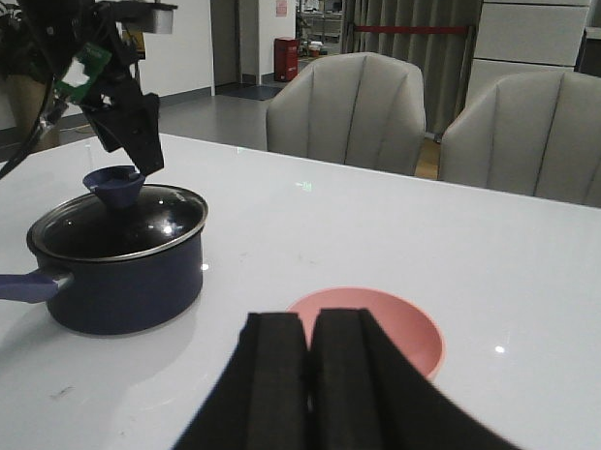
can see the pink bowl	YES.
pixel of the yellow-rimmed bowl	Can't see any yellow-rimmed bowl.
